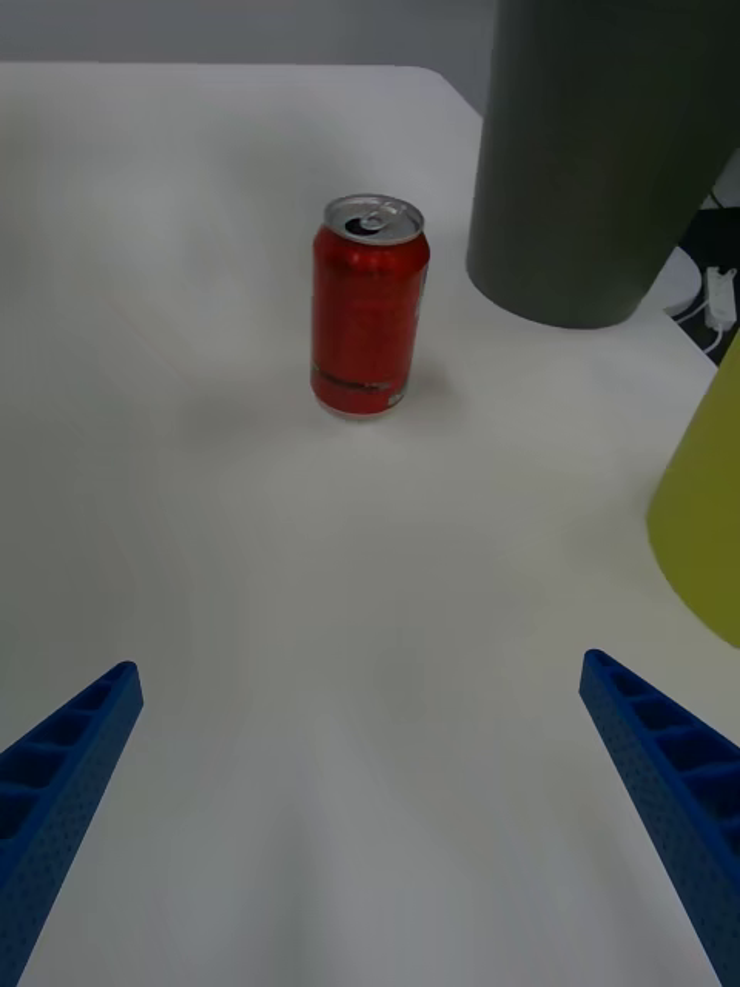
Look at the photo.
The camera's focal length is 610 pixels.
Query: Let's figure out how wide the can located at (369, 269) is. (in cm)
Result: 6.1 cm
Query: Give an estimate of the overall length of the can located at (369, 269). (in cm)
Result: 13.0 cm
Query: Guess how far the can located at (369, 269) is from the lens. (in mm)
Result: 324 mm
